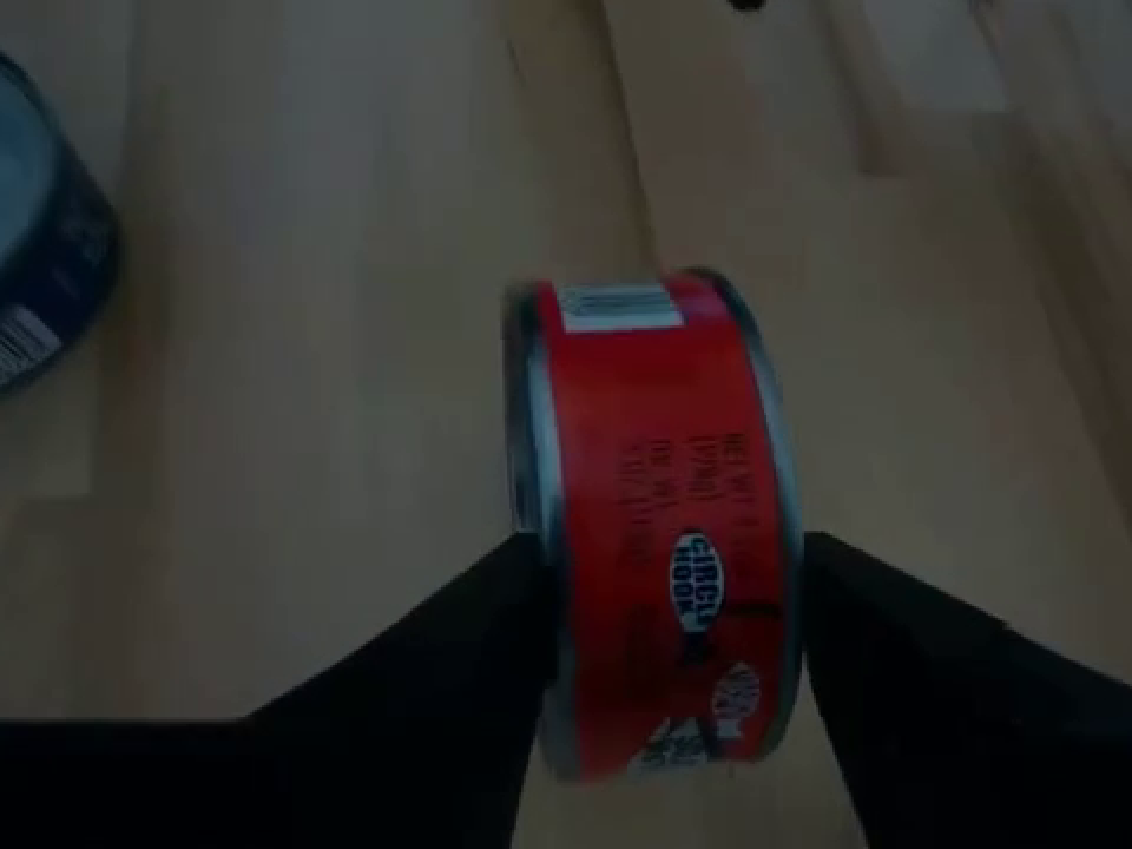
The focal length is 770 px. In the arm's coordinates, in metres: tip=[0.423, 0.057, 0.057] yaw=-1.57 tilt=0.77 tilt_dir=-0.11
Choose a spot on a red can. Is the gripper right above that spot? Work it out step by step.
Red can: pixel (654, 498)
Going straight down, the gripper lands at: (675, 559)
Error right in the image: about -0.006 m
Error up in the image: about 0.002 m
Image right, in the arm's axes = (cos(yaw), sin(yaw)) = (cos(-1.57), sin(-1.57)) = (0.001, -1.000)
Image up, in the arm's axes = (-sin(yaw), cos(yaw)) = (1.000, 0.001)
Move = error right * image right + error up * image up = -0.006 * (0.001, -1.000) + 0.002 * (1.000, 0.001) = (0.002, 0.006) m
Goal = tip + move = (0.423, 0.057) + (0.002, 0.006) = (0.425, 0.063) m
Distance to move = sqrt(0.002^2 + 0.006^2) = 0.006 m
Lined up (within 0.02 m)? 0.006 < 0.02, so yes
